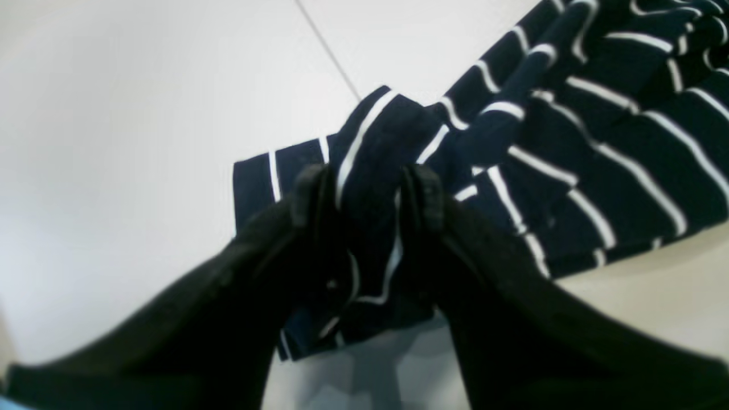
Determine the distance from the surface at <320, 138> to the surface at <65, 173>. Measure in inches. Digits only.
6.4
Is the gap between the camera and the surface at <433, 84> smaller than 20 inches? Write 1 for yes and 0 for no.
1
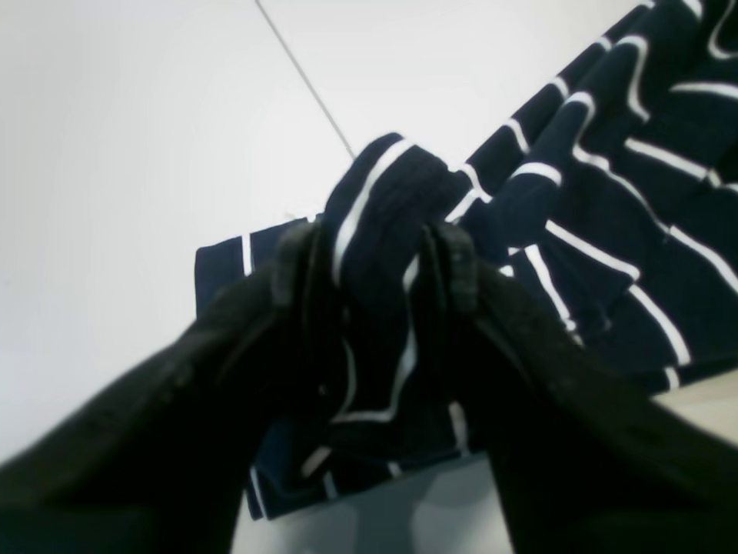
Determine the distance from the surface at <468, 488> to the surface at <99, 235>. Measure in inches. Digits only.
7.6
Is the gap between the camera and the surface at <99, 235> smaller than 5 inches? Write 1 for yes and 0 for no.
0
